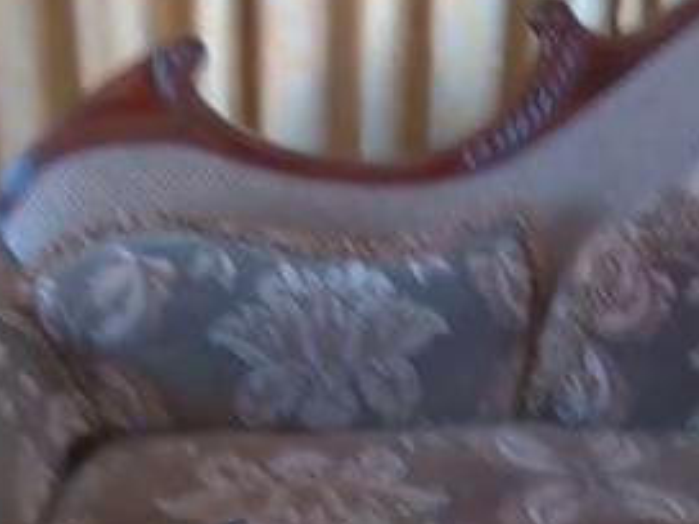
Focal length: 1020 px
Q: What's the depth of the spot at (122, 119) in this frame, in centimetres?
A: Depth: 158.2 centimetres.
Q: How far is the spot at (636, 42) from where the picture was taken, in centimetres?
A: Roughly 162.0 centimetres.
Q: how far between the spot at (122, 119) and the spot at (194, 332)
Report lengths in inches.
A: Around 15.9 inches, point to point.
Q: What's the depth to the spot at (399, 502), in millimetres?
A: Close to 1212 millimetres.
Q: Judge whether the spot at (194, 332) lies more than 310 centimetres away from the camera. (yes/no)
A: No
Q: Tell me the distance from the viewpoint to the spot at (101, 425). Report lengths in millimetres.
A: Somewhere near 1381 millimetres.
